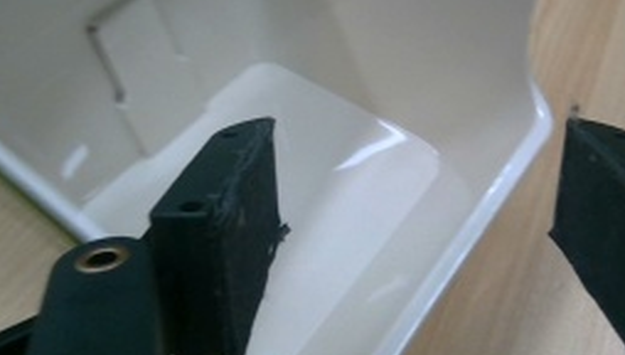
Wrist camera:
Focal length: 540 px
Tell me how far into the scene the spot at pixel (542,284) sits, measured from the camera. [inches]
The spot at pixel (542,284) sits about 7.9 in away.

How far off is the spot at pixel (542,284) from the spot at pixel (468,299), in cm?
Around 3.0 cm, point to point.

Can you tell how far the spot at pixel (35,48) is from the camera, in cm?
Looks like 21.2 cm.

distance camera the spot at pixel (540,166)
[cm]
I'd say 23.2 cm.

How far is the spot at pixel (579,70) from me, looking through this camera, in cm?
The spot at pixel (579,70) sits about 26.2 cm away.

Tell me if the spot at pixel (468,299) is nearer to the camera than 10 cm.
no

